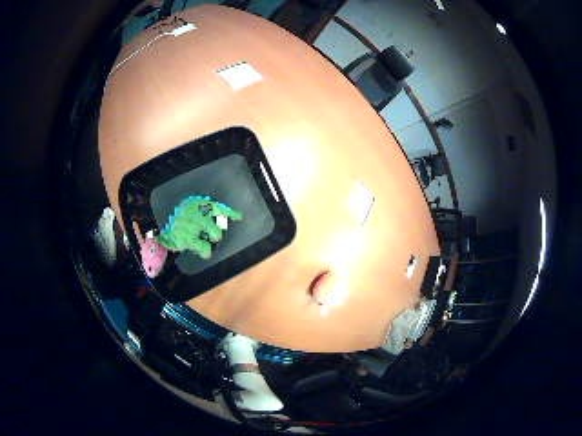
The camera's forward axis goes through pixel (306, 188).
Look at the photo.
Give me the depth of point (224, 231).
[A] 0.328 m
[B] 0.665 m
[A]
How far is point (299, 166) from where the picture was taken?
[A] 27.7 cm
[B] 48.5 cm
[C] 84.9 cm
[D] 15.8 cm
[B]
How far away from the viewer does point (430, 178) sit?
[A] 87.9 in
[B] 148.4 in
[A]
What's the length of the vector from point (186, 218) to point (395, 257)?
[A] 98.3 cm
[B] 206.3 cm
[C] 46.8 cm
[A]
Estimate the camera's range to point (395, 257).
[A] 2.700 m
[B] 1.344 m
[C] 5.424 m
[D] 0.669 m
[D]
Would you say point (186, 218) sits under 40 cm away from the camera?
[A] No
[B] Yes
[B]
